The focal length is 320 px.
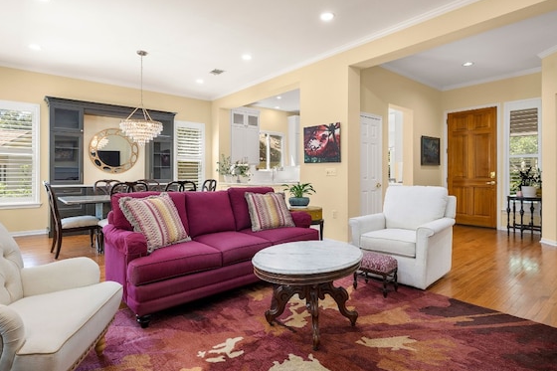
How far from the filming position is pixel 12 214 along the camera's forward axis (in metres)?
5.48

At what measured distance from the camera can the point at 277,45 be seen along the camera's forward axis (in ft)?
15.6

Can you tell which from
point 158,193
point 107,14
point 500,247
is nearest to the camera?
point 158,193

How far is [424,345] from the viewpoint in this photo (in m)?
2.14

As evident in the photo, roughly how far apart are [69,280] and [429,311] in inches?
103

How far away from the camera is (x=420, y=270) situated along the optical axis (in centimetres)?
306

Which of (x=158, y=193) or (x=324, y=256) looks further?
(x=158, y=193)

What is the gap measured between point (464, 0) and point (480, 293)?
9.91 ft

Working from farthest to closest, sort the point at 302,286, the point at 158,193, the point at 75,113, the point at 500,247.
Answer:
the point at 75,113 → the point at 500,247 → the point at 158,193 → the point at 302,286

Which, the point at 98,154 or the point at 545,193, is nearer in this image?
the point at 545,193

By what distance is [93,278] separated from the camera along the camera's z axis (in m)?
2.03

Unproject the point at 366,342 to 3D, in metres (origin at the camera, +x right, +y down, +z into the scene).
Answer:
(0.58, 1.03, 2.16)

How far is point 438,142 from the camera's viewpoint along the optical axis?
23.3ft

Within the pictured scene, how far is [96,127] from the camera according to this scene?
6445 millimetres

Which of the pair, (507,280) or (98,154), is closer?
(507,280)

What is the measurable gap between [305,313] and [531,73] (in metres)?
6.44

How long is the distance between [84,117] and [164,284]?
5223mm

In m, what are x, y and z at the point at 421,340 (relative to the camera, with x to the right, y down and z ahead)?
(0.95, 1.03, 2.20)

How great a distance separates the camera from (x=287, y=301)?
2537mm

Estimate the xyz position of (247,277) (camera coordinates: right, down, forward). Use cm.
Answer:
(-29, 83, 296)

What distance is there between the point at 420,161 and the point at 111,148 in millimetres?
6341

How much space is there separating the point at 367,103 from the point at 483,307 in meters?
3.59

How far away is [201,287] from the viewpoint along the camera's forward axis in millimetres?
2637
